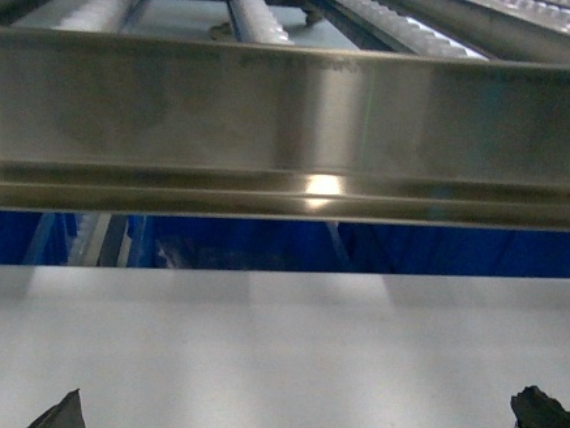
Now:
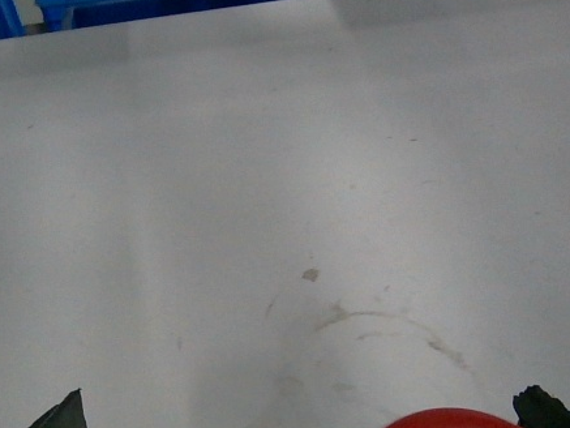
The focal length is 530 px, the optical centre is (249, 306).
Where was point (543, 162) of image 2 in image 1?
[514, 427]
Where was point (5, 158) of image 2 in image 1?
[168, 362]
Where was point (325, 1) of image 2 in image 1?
[379, 280]
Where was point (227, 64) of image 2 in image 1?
[314, 317]
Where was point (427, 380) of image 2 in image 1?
out of view
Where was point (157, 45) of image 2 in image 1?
[267, 293]
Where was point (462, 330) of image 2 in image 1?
out of view
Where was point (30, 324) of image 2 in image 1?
out of view
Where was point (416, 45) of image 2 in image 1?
[438, 324]
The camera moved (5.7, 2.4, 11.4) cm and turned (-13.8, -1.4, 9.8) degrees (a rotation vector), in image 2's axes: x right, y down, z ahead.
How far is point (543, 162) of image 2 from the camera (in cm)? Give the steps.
In image 1: (514, 427)
Lens distortion: small
With the camera's turn undone = (514, 427) rotated by (13.8, 1.4, -9.8) degrees = (532, 251)
Shift in y = 251 - 162 = 89 px
Pixels from centre = 251 - 306 = -55 px
Depth = (focal length · move down - pixels from centre · move ahead) / shift = (530 · 2.4 - (-55) · 11.4) / 89 = (1272 - (-627)) / 89 = 1899 / 89 = 21.3 cm
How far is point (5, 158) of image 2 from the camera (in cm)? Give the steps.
In image 1: (168, 362)
Lens distortion: small
With the camera's turn undone = (168, 362) rotated by (13.8, 1.4, -9.8) degrees = (181, 246)
Shift in x = 181 - 5 = 176 px
Pixels from centre = 181 - 249 = -68 px
Depth = (focal length · move right - pixels from centre · move ahead) / shift = (530 · 5.7 - (-68) · 11.4) / 176 = (3021 - (-775.2)) / 176 = 3796.2 / 176 = 21.6 cm
